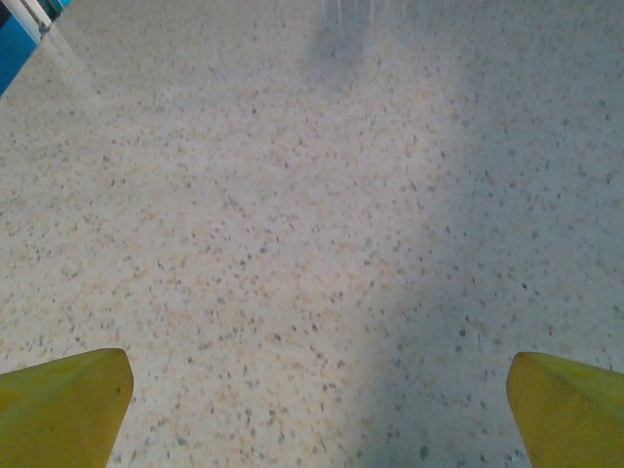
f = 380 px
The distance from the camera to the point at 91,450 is 3.1 inches.
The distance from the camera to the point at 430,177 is 8.0 inches.
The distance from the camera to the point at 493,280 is 6.7 inches.
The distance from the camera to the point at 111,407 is 3.4 inches.
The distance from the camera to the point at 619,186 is 7.2 inches.
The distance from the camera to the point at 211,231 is 8.0 inches.
